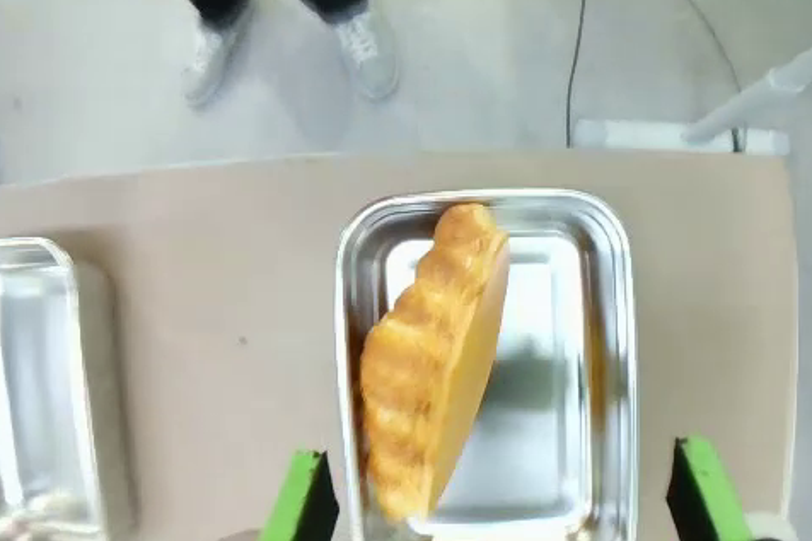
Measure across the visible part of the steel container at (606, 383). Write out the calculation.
Real span ≈ 12.6 cm
Opposite edges: (340, 401), (637, 391)
Apparent span = √((637 - 340)² + (401 - 391)²) = 297 px
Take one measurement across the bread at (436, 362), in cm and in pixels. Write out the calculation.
Real span ≈ 5.7 cm
Opposite edges: (363, 342), (488, 377)
Apparent span = √((488 - 363)² + (377 - 342)²) = 130 px
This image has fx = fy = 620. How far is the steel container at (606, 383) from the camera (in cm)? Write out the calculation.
Distance = focal length × real span / apparent span = 620 × 12.6 / 297 = 26.3 cm
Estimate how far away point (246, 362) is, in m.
0.311
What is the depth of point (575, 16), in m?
1.186
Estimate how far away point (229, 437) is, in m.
0.311
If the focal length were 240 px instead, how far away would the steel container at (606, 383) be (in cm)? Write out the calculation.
Distance = focal length × real span / apparent span = 240 × 12.6 / 297 = 10.2 cm
